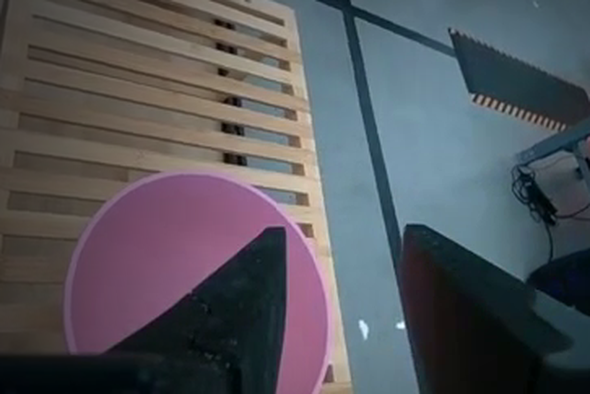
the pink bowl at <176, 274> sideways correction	left 7.9 centimetres
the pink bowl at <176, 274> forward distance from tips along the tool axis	16.7 centimetres
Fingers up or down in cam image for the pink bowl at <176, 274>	down
